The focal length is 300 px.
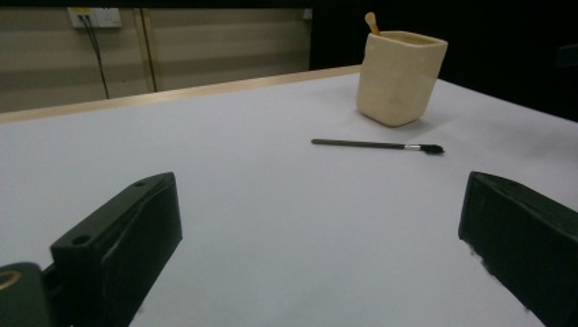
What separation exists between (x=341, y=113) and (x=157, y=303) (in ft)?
1.11

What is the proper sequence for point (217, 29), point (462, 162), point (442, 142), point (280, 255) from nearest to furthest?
point (280, 255)
point (462, 162)
point (442, 142)
point (217, 29)

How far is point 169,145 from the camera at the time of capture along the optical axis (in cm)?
32.7

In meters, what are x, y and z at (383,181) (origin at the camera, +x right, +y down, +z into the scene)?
(0.097, 0.019, 0.299)

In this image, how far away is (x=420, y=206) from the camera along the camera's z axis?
270 mm

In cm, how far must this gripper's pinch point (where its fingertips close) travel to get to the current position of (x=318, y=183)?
17.7

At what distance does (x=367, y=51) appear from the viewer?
386 mm

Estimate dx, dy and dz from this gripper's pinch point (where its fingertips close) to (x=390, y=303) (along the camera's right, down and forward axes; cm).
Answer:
(5.5, 8.3, 7.4)

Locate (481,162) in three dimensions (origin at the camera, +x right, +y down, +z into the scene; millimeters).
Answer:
(228, 0, 345)

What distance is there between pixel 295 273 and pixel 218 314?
0.06 meters

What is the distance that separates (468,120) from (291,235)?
370 millimetres

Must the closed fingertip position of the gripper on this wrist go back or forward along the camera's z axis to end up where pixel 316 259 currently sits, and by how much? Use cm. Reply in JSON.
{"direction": "forward", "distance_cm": 9.9}

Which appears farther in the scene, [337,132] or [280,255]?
[337,132]

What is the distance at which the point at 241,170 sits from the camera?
0.970ft

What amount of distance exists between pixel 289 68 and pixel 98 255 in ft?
6.19

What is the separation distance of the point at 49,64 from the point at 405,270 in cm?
145.1

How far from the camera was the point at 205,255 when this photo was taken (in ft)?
0.68

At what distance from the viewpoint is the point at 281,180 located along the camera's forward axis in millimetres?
287

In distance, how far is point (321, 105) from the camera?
1.488ft

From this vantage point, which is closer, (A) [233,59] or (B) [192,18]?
(B) [192,18]

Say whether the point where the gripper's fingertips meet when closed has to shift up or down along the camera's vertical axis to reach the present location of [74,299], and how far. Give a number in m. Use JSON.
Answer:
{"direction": "down", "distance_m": 0.019}

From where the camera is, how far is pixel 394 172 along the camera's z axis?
31.5cm

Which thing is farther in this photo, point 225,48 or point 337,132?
point 225,48

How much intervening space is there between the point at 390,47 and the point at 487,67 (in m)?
0.72

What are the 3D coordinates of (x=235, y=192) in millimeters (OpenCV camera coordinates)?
(-48, 27, 267)

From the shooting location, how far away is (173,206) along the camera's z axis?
0.268 ft

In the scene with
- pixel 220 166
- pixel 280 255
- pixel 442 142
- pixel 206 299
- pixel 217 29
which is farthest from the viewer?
pixel 217 29
